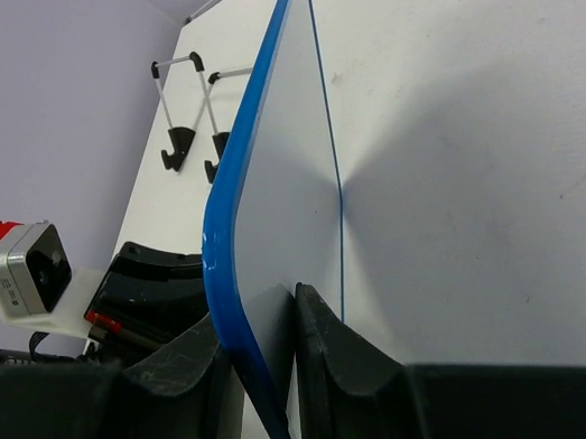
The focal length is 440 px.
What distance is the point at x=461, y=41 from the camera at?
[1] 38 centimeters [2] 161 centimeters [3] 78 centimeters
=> [1]
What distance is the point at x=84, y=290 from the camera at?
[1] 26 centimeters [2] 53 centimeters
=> [1]
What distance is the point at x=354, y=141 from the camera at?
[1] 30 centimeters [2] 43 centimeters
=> [2]
